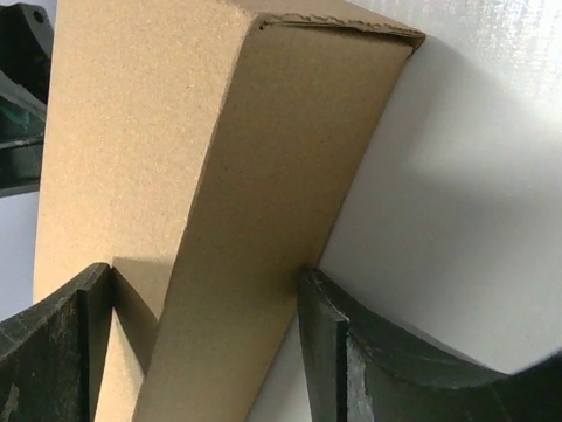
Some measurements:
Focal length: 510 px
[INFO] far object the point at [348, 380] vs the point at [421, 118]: the point at [421, 118]
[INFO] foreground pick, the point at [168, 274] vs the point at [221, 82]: the point at [221, 82]
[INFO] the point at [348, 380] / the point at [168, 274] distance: 5.2 cm
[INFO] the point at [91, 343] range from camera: 11.4 cm
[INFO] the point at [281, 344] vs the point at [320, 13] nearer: the point at [320, 13]
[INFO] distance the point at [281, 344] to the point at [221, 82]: 10.2 cm
